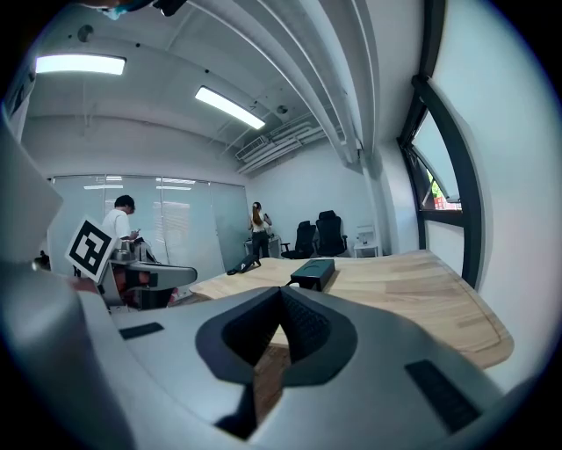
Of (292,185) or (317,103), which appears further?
(292,185)

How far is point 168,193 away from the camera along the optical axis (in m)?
2.17

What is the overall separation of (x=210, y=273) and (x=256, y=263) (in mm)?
2160

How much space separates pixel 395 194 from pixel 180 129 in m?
4.28

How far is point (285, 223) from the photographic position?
3334 mm

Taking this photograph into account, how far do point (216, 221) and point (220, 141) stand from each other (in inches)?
87.95

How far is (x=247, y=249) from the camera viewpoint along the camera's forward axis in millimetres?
3489

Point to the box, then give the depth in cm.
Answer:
(313, 272), 58.5 cm

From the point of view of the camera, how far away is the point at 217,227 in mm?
2984

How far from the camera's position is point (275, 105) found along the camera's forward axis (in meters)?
2.04

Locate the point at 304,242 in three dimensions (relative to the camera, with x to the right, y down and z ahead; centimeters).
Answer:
(48.6, 42.6, 280.4)

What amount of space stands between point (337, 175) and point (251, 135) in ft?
7.80

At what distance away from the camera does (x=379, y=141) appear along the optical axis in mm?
1208

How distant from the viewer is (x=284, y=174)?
326.2 centimetres

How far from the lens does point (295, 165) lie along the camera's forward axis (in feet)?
10.17

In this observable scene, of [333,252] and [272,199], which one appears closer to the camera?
[333,252]

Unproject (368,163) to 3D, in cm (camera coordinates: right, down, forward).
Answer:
(169.2, -113.9, 220.2)

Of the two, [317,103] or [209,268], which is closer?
[317,103]
